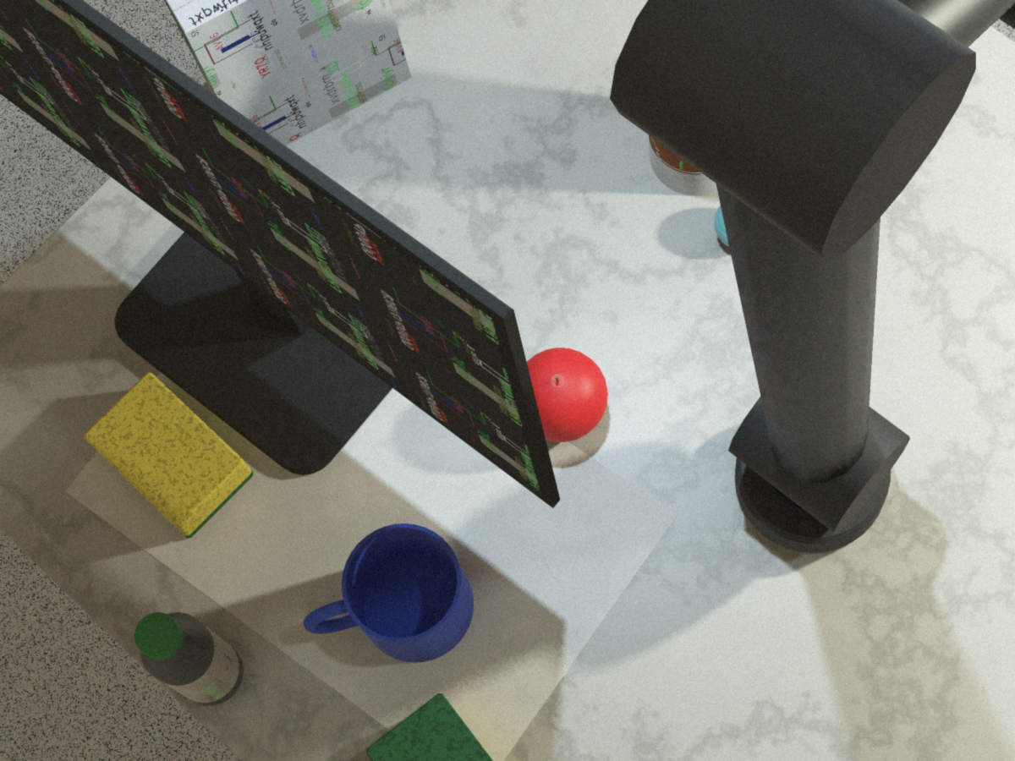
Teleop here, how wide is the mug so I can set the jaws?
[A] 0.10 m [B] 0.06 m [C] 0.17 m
[A]
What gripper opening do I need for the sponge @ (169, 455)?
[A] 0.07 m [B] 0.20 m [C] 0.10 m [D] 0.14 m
[A]
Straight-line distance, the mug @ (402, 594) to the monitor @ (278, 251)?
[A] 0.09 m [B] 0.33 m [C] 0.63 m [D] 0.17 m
[B]
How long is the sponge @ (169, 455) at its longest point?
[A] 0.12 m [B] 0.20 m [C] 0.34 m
[A]
